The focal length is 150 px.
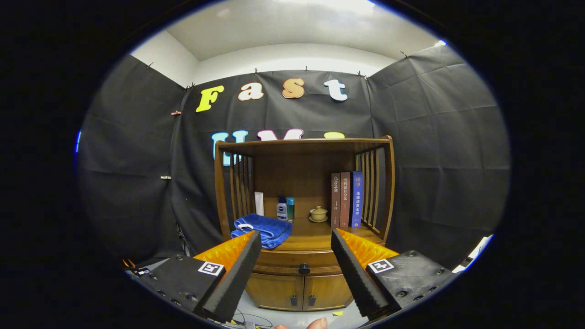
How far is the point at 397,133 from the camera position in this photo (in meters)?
0.925

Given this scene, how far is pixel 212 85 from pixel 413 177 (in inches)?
81.79

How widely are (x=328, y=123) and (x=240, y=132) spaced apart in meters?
0.733

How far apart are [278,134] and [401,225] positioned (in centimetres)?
124.8

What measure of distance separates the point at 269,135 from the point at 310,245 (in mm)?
965

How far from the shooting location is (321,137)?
116.1 centimetres

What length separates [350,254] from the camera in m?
0.088

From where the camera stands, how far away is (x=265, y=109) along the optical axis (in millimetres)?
1176

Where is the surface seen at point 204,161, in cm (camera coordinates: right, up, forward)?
(-77.9, 9.3, 109.8)

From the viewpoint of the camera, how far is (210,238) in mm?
1084

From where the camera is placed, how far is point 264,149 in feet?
1.691

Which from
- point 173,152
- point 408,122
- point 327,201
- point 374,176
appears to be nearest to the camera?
point 374,176

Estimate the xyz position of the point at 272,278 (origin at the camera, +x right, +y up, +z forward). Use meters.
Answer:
(-0.081, -0.418, 0.372)

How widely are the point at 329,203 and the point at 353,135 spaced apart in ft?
2.462

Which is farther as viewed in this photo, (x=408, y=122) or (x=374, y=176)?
(x=408, y=122)

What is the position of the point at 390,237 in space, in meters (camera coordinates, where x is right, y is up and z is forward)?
(0.737, -0.600, 0.890)

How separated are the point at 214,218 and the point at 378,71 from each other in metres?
2.306

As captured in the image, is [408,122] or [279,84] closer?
[408,122]

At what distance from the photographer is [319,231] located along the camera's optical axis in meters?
0.553

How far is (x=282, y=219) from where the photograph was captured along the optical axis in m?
0.708

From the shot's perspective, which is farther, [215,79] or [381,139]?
[215,79]

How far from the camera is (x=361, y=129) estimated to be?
116.8cm

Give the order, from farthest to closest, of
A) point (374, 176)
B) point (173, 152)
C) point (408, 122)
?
point (173, 152) > point (408, 122) > point (374, 176)
